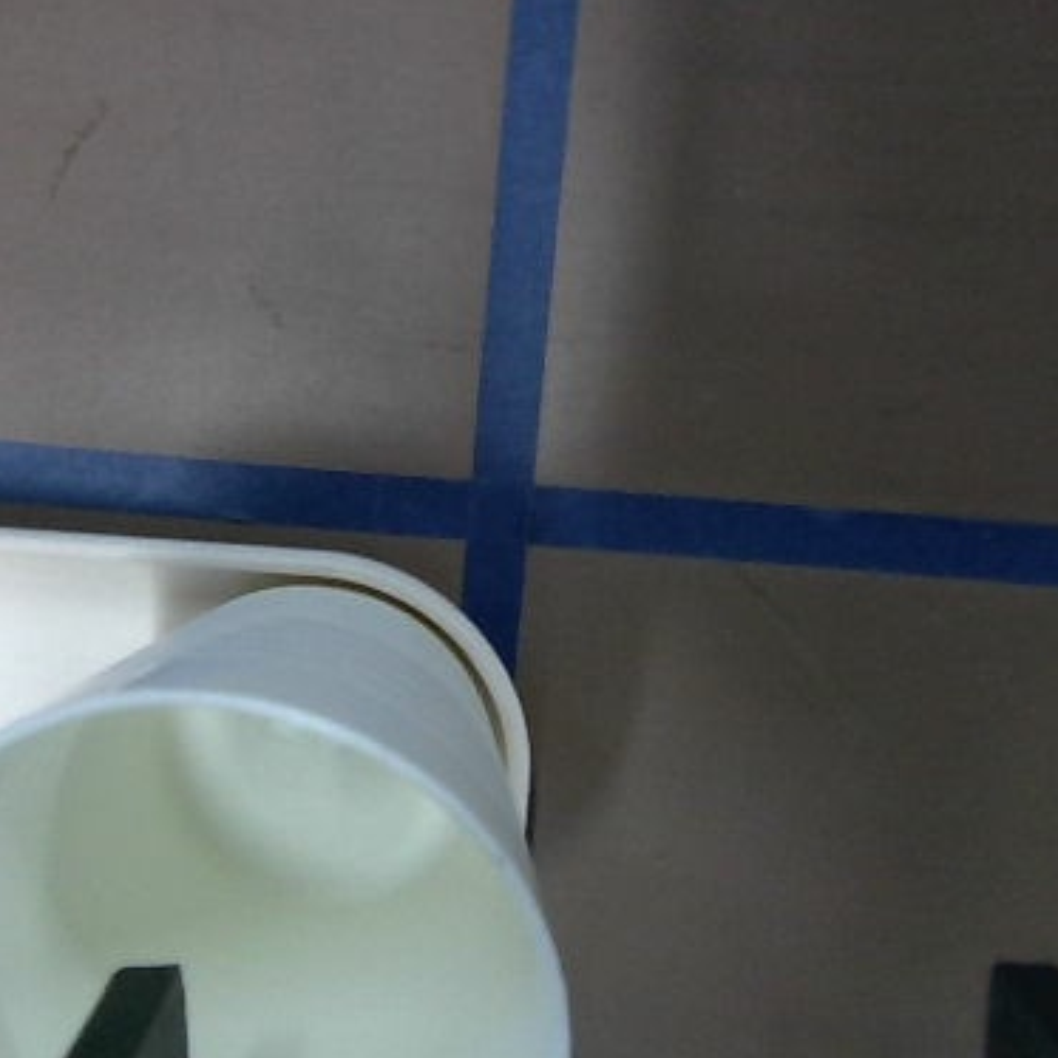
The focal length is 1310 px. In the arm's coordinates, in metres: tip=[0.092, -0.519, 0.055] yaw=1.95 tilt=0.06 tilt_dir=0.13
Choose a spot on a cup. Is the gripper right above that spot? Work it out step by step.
Cup: at (268, 806)
Going straight down, the gripper lands at: (579, 800)
Offset right in the picture ≈ -0.053 m
Offset up in the picture ≈ 0.000 m
Picture right, in the arm's axes = (cos(yaw), sin(yaw)) = (cos(1.95), sin(1.95)) = (-0.370, 0.929)
Picture up, in the arm's axes = (-sin(yaw), cos(yaw)) = (-0.929, -0.370)
Move = offset right × picture right + offset up × picture up = -0.053 × (-0.370, 0.929) + 0.000 × (-0.929, -0.370) = (0.020, -0.049) m
Target = tip + move = (0.092, -0.519) + (0.020, -0.049) = (0.112, -0.568) m
Length of the move = √(0.020² + (-0.049)²) = 0.053 m
Lined up (within 0.02 m)? 0.053 ≥ 0.02, so no
